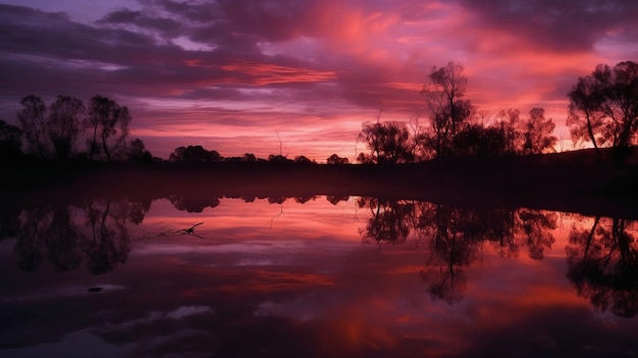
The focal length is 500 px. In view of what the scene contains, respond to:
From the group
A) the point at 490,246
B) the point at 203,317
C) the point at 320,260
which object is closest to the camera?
the point at 203,317

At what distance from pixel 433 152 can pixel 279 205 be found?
3593 cm

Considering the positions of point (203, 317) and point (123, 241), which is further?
point (123, 241)

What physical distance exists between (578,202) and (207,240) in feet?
67.1

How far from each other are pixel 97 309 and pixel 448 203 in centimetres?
2172

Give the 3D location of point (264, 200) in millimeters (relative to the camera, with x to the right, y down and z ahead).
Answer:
(-3236, 1270, 29750)

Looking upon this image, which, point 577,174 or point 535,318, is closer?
point 535,318

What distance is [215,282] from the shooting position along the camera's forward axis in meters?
8.81

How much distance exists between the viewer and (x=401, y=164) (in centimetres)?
5150

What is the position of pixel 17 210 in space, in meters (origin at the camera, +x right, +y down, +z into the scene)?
(-13.24, 1.39, 22.05)

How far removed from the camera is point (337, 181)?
4703 cm

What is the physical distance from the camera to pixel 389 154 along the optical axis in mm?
64812

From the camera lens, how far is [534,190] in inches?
1298

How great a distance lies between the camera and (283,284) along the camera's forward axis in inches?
344

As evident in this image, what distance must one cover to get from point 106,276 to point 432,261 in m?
6.62

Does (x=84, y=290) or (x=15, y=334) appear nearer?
(x=15, y=334)

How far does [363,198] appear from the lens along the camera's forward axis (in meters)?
32.6

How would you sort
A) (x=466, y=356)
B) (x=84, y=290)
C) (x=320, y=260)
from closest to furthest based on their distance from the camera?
(x=466, y=356)
(x=84, y=290)
(x=320, y=260)

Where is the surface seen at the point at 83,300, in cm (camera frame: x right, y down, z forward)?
(-357, 183, 758)

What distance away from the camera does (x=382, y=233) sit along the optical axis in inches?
623

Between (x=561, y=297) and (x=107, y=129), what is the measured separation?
49.8m

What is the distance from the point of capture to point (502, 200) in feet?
92.3

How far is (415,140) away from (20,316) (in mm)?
54826
